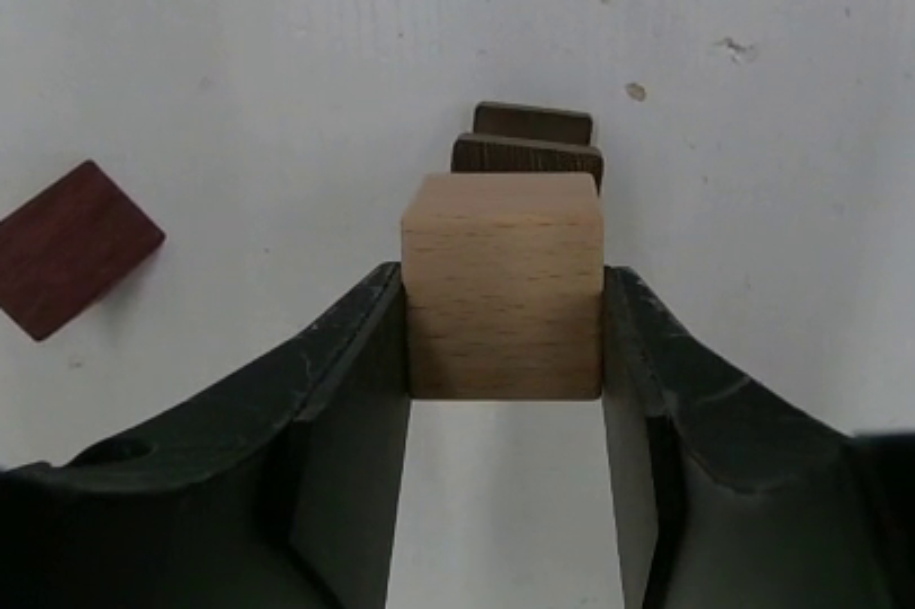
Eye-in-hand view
estimated width of the pale tan cube ... 3.0 centimetres
the dark brown block depth (from camera) ... 18.7 centimetres
measured depth of the pale tan cube ... 13.4 centimetres
